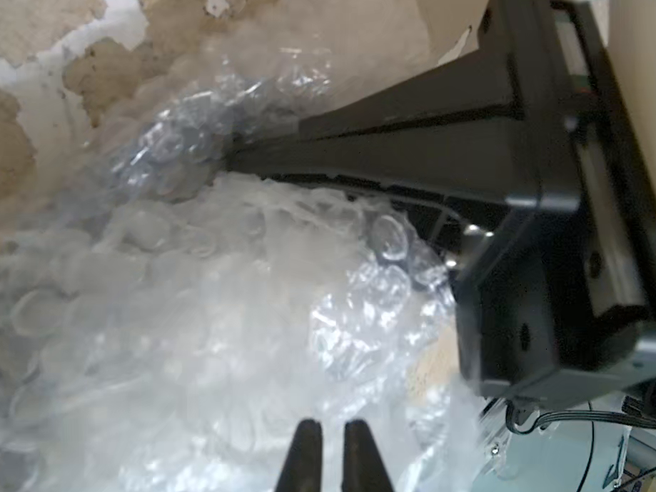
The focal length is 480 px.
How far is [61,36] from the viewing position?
10.8cm

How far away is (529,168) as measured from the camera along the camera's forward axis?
11.4 centimetres

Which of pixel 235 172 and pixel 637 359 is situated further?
pixel 235 172

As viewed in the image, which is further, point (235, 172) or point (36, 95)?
point (235, 172)

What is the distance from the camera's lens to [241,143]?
14.0cm

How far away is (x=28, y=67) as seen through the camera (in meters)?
0.11

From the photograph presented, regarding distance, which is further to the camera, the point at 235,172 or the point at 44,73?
the point at 235,172

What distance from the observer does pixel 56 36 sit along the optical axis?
108mm

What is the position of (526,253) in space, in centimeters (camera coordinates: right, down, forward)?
(5.3, 0.1, 12.9)

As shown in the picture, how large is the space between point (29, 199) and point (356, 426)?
9.1cm

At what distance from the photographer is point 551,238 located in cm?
12.3

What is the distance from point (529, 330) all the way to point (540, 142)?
0.156ft

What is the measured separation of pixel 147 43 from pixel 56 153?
3.5cm

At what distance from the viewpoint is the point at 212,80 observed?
128 millimetres

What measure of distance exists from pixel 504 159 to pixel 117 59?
0.329ft

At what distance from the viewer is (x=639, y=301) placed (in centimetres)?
10.6

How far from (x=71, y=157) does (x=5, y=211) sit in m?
0.02

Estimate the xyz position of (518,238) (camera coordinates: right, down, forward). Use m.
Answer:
(0.048, -0.002, 0.122)

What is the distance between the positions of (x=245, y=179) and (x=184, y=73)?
3.3 centimetres

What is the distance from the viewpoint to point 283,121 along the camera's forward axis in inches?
5.70

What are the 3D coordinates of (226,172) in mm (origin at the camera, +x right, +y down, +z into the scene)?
(-30, -21, 140)
